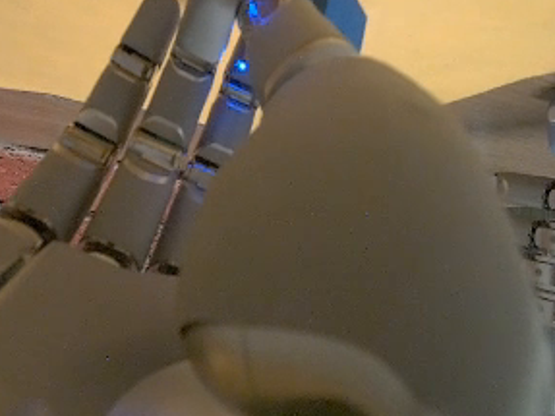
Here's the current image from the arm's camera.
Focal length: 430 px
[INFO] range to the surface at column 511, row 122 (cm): 31.0
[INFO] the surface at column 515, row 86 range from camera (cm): 24.1
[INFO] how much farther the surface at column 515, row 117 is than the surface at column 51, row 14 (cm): 12.5
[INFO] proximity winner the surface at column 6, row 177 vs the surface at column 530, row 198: surface at column 530, row 198
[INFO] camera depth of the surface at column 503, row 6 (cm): 16.4
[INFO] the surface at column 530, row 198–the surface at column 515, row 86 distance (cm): 8.3
